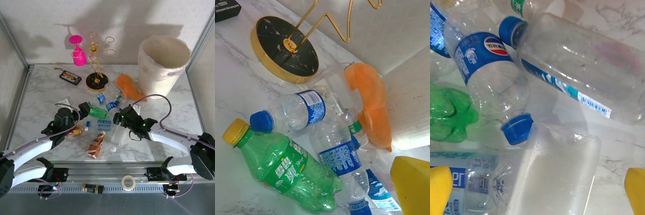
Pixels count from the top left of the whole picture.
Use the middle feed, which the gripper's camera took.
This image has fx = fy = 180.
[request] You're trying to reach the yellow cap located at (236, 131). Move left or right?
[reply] left
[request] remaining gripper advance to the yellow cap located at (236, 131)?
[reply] 84 millimeters
